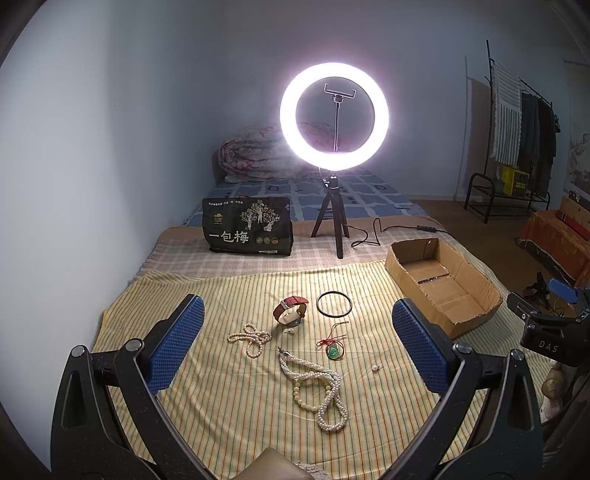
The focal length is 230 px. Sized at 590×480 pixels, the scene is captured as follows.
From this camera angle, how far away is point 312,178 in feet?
4.273

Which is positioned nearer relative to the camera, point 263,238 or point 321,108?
point 263,238

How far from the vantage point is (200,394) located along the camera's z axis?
249mm

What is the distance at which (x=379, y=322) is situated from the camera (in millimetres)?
371

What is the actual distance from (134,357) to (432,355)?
11.0cm

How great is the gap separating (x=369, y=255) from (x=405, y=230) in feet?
0.709

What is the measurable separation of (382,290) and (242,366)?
314mm

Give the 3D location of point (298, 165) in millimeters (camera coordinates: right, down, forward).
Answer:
(13, -384, 1268)

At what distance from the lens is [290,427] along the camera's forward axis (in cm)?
21.5

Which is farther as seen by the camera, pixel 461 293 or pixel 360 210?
pixel 360 210

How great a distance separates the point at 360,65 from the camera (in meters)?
1.355

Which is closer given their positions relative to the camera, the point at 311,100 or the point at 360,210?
the point at 360,210

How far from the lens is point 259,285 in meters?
0.474

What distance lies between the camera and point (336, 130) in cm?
48.6

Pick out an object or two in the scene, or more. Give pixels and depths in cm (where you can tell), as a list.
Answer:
- green pendant (334, 352): 32.5 cm
- red-strapped watch (290, 310)

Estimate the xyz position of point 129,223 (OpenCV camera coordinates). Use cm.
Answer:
(-43.8, -2.4, 48.1)

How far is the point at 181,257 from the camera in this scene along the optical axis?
0.567 meters

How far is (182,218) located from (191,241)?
251 mm
